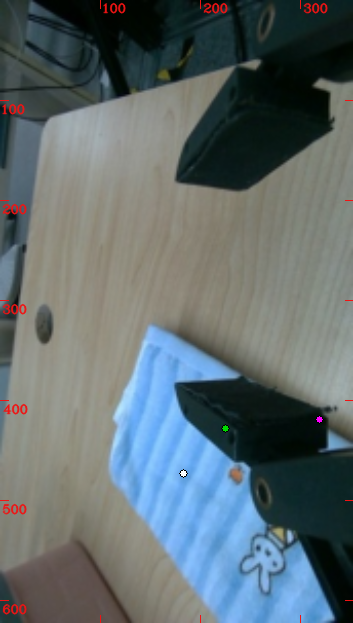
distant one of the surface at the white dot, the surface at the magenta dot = surface at the white dot
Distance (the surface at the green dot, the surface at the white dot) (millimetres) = 164
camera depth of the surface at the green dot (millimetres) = 70
